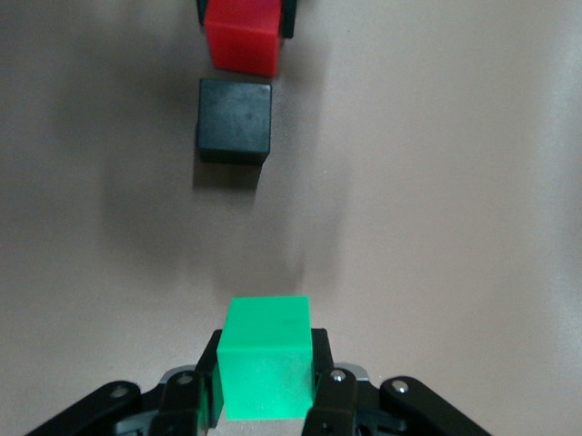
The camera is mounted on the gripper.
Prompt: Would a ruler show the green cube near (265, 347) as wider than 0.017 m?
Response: Yes.

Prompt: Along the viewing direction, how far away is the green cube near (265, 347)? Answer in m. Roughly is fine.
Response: 0.12 m.

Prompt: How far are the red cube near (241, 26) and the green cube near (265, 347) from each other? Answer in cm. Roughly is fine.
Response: 14 cm.

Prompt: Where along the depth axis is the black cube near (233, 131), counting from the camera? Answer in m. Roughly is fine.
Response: 0.16 m.

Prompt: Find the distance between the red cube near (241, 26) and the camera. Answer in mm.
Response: 160 mm.

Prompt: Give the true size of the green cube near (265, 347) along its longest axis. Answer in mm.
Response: 47 mm.

